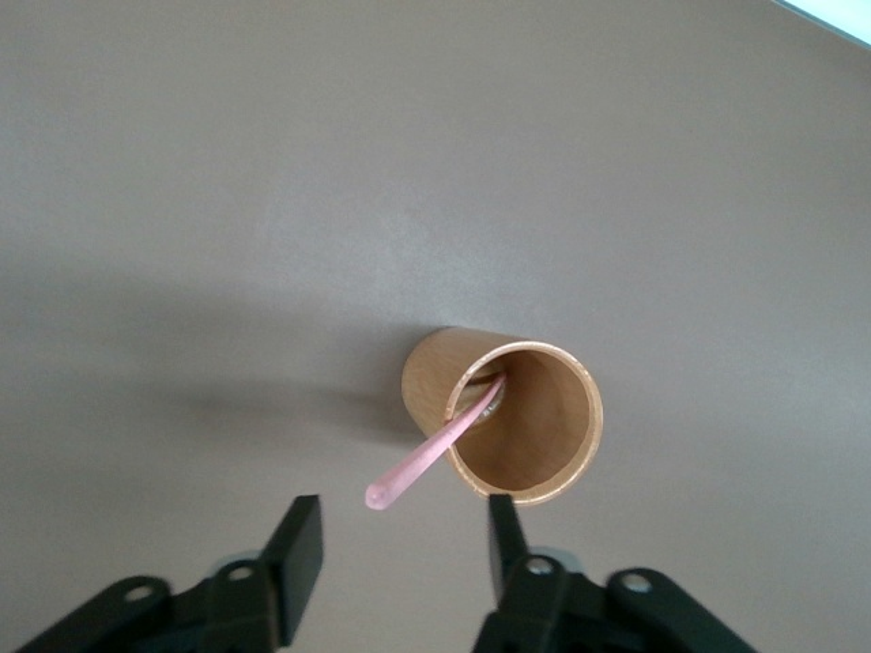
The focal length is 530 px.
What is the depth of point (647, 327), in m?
0.384
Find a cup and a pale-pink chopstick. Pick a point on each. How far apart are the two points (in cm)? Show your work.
Cup: at (531, 445), depth ≈ 28.7 cm
Pale-pink chopstick: at (385, 490), depth ≈ 17.8 cm
Gap across the image ≈ 6.9 cm
Depth gap = 28.7 − 17.8 = 10.9 cm
Straight-line distance = √(gap across the image² + depth gap²) = √(6.9² + 10.9²) = 12.9 cm
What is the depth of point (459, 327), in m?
0.345
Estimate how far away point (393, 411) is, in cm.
34.6
